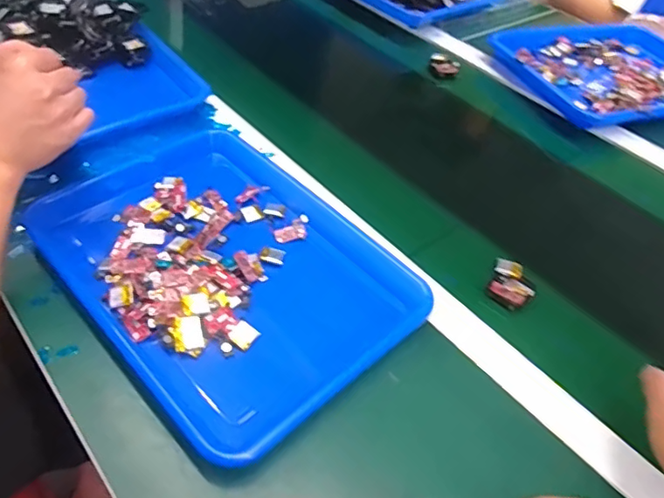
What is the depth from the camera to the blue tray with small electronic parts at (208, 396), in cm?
52.6
